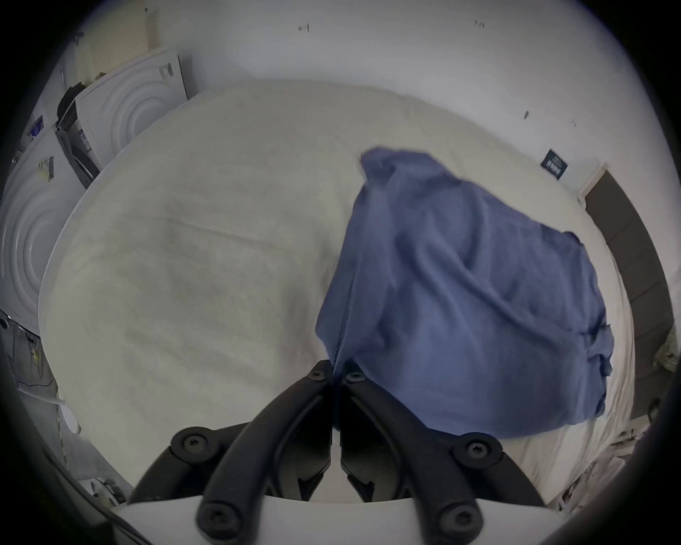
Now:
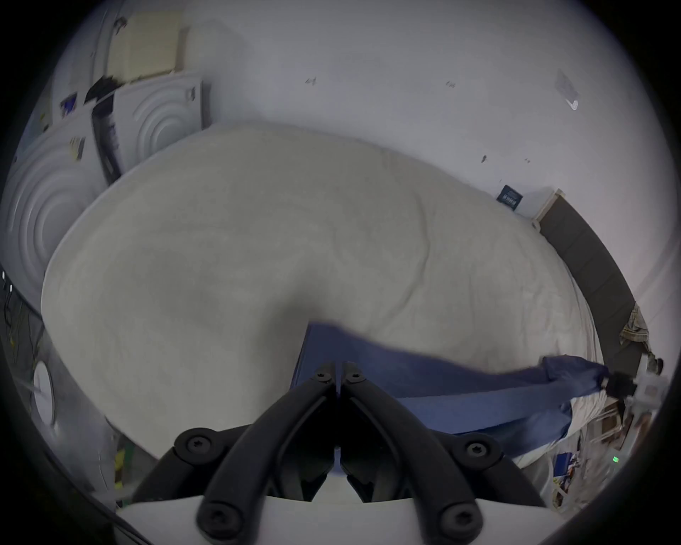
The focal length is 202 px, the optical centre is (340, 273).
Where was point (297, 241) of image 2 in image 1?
[243, 258]
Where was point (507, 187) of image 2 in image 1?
[551, 152]
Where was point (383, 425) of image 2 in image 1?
on the gripper
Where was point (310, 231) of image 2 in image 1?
[267, 234]
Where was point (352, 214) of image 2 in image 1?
[348, 191]
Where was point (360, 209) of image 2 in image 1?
[363, 181]
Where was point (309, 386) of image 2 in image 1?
on the gripper
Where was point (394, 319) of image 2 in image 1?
hidden
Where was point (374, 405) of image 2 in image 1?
on the gripper
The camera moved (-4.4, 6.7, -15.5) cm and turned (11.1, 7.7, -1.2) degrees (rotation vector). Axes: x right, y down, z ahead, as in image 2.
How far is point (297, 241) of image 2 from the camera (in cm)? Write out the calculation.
Match in image 1: (243, 258)
Lens distortion: too large to triangulate
Depth ≈ 31.4 cm
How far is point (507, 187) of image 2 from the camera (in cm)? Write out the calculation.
Match in image 1: (551, 152)
Lens distortion: too large to triangulate
Depth ≈ 87.7 cm
